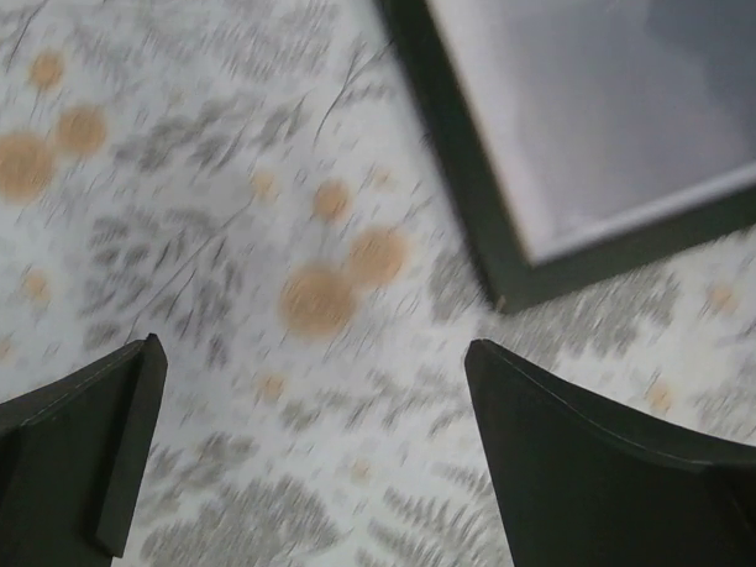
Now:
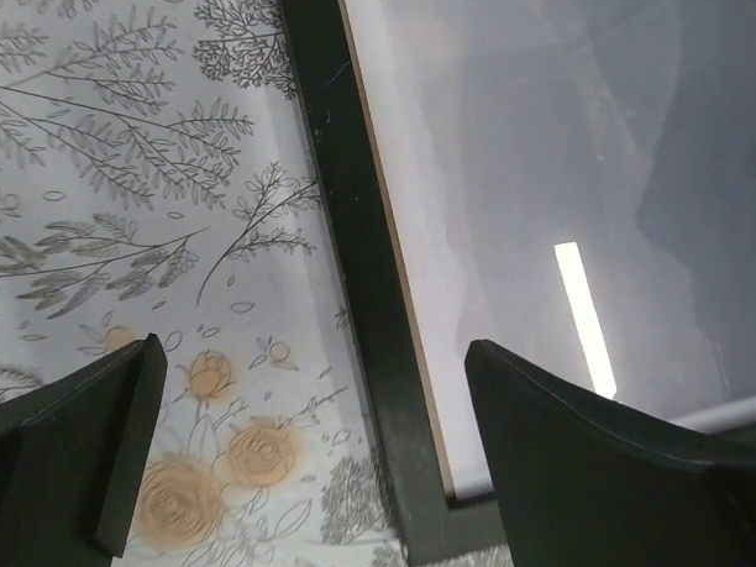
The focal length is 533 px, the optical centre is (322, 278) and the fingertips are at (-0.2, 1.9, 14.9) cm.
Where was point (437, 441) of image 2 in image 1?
[515, 227]
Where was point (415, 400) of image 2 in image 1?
[492, 196]
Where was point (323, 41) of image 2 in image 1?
out of view
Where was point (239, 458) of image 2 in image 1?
[361, 261]
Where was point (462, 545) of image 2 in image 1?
[545, 294]
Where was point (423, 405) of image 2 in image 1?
[499, 199]
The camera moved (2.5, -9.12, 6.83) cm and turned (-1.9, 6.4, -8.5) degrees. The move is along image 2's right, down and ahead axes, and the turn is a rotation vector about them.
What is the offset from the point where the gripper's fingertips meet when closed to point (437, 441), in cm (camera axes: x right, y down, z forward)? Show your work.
In image 1: (515, 227)
Lens distortion: small
Without the rotation = (515, 227) rotated by (1.9, -6.4, 8.5) degrees = (457, 235)
Disparity in y = 235 - 441 = -206 px
Pixels from centre = 235 - 278 = -43 px
Depth = (focal length * move down - pixels from centre * move ahead) / disparity = (533 * (-9.12) - (-43) * 6.83) / (-206) = (-4860.96 - (-293.69)) / (-206) = -4567.27 / (-206) = 22.2 cm
Right of the camera = (x - centre x) * depth / focal length = (437 - 322) * 22.2 / 533 = 4.8 cm
Down from the camera = (y - centre y) * depth / focal length = (441 - 278) * 22.2 / 533 = 6.8 cm
Offset = (right, down, depth) - fingertips = (4.8, 6.8, 22.2) - (-0.2, 1.9, 14.9) = (5.0, 4.9, 7.3) cm
Between the fingers? no
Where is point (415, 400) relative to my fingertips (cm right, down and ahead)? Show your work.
In image 1: (492, 196)
Lens distortion: small
Without the rotation = (492, 196) rotated by (1.9, -6.4, 8.5) degrees = (440, 202)
Disparity in y = 202 - 400 = -198 px
Pixels from centre = 202 - 278 = -76 px
Depth = (focal length * move down - pixels from centre * move ahead) / disparity = (533 * (-9.12) - (-76) * 6.83) / (-198) = (-4860.96 - (-519.08)) / (-198) = -4341.88 / (-198) = 21.9 cm
Right of the camera = (x - centre x) * depth / focal length = (415 - 322) * 21.9 / 533 = 3.8 cm
Down from the camera = (y - centre y) * depth / focal length = (400 - 278) * 21.9 / 533 = 5.0 cm
Offset = (right, down, depth) - fingertips = (3.8, 5.0, 21.9) - (-0.2, 1.9, 14.9) = (4.0, 3.1, 7.0) cm
Between the fingers? no
